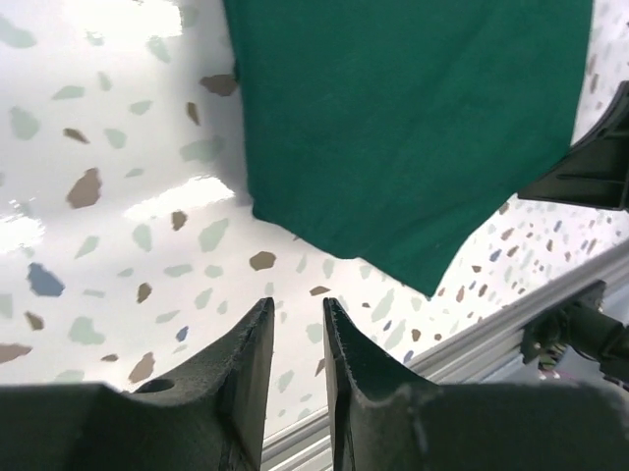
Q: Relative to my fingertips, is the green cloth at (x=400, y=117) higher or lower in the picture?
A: higher
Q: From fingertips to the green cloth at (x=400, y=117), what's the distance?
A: 13.6 cm
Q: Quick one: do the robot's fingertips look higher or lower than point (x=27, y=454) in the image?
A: higher
